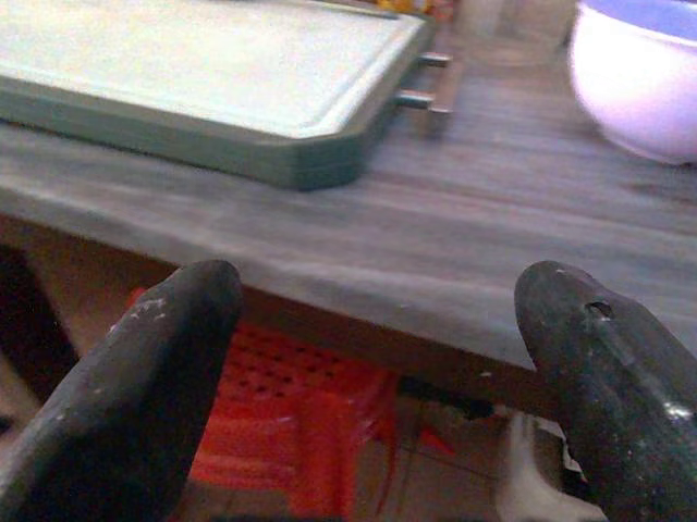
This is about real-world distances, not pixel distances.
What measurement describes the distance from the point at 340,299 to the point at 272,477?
1.133ft

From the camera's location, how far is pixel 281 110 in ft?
0.65

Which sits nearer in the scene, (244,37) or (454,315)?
(454,315)

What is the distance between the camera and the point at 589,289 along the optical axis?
80mm

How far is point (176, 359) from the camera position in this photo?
0.219 ft

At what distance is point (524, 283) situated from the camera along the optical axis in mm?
99

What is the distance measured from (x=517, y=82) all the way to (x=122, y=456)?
32.4 centimetres

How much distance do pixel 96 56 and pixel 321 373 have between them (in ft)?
0.97

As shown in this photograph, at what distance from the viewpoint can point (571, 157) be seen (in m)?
0.23

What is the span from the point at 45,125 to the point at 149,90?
50 mm

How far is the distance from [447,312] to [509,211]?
0.223ft

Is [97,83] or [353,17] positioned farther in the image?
[353,17]

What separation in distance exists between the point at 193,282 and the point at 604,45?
23.2 centimetres

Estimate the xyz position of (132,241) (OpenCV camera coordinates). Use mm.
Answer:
(-83, -7, 169)

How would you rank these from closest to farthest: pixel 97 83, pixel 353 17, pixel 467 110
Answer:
pixel 97 83, pixel 467 110, pixel 353 17

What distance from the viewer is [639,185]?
21.2 centimetres

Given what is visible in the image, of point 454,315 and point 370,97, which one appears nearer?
point 454,315

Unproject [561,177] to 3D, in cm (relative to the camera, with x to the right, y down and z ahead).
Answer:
(10.1, -3.9, 21.2)

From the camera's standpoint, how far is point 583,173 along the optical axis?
216 millimetres

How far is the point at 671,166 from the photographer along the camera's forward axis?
230 mm

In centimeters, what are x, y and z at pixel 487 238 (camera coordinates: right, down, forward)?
(5.3, -0.8, 17.2)

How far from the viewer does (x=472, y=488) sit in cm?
80.2

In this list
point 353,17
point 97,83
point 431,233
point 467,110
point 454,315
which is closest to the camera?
point 454,315
